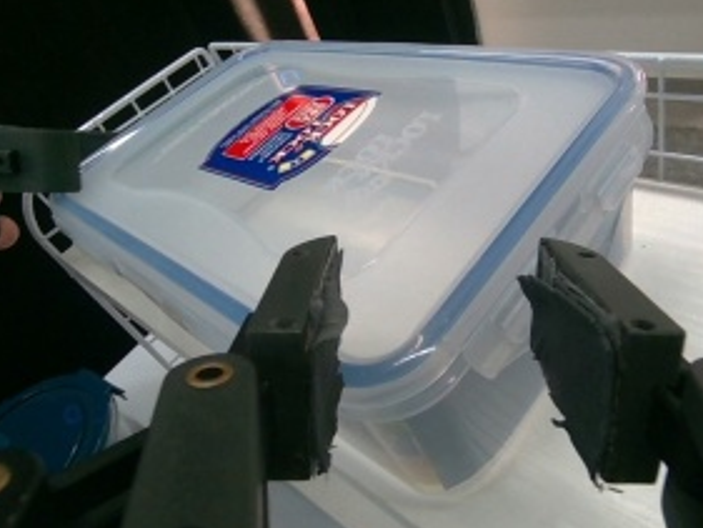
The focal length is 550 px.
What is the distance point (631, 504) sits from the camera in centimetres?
29.1

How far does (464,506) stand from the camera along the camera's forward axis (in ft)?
1.07

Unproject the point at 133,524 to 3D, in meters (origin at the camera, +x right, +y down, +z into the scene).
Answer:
(-0.018, 0.022, 0.048)

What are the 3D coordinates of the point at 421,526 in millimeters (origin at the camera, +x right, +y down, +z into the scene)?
(43, 158, 328)

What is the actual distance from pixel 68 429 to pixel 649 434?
45.2cm

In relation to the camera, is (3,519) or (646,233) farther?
(646,233)

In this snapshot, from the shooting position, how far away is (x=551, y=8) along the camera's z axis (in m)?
1.54

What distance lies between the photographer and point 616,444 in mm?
73

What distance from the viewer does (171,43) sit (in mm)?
1190

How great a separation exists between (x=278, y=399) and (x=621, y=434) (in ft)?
0.15

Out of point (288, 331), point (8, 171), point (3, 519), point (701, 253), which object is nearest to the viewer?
point (3, 519)

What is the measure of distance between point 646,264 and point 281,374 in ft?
1.39

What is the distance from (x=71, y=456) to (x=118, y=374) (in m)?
0.15

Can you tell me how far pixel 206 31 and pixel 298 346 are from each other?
1.32 metres

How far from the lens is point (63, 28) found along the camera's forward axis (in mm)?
1044

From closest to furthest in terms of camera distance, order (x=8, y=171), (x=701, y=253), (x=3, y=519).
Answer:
(x=3, y=519) < (x=8, y=171) < (x=701, y=253)

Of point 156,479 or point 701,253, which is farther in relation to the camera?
point 701,253

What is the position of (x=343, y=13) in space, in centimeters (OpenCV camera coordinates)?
(-1.8, -63.3, 136.4)

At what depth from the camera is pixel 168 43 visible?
1.19 meters

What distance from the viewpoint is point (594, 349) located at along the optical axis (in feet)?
0.25

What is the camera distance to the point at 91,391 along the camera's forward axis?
450mm

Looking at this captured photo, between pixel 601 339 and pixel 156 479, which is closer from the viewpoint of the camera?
pixel 156 479

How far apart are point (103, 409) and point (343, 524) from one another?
0.21 meters
